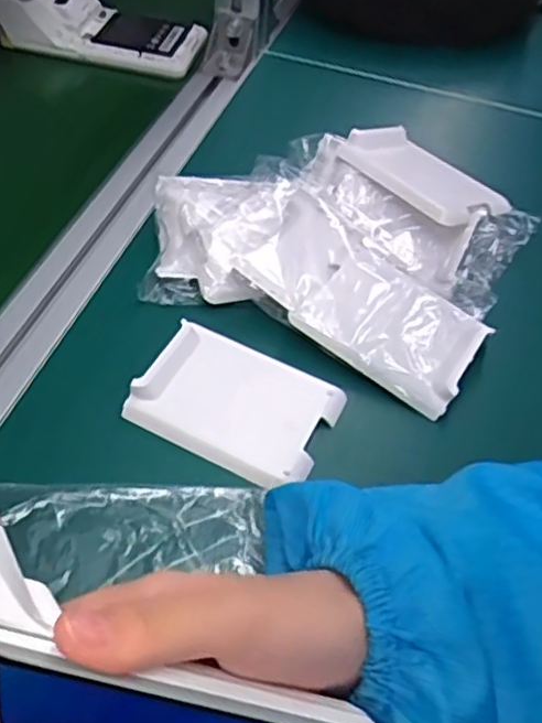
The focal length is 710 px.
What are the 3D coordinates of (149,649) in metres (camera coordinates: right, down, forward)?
(-0.033, 0.078, 0.193)

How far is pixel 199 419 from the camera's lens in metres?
0.37

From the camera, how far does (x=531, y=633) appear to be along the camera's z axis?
0.818 ft

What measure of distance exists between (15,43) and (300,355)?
1.383 feet

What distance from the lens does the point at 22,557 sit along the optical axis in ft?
1.03

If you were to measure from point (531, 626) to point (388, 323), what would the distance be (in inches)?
7.25

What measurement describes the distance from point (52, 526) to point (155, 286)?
158 millimetres

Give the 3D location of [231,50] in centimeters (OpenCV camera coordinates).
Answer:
(-3.5, -27.8, 62.2)

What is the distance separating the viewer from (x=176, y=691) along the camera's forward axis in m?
0.20

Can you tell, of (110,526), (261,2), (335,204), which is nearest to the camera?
(110,526)

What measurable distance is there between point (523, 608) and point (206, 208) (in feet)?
0.95

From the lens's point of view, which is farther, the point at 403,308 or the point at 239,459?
the point at 403,308

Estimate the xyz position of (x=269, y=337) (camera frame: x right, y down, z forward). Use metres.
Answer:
(-0.001, -0.014, 0.412)

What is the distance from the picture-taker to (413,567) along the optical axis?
240 millimetres

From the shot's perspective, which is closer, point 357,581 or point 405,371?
point 357,581

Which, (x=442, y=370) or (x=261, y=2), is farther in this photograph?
(x=261, y=2)

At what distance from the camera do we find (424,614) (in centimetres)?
23.2

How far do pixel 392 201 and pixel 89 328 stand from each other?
0.21 m

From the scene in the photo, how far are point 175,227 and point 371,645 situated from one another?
0.29 meters

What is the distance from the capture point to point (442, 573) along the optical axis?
0.24m

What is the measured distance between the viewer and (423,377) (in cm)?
38.8

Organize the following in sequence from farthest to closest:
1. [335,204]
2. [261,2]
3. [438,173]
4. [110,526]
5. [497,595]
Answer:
[261,2], [438,173], [335,204], [110,526], [497,595]

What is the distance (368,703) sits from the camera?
0.767ft
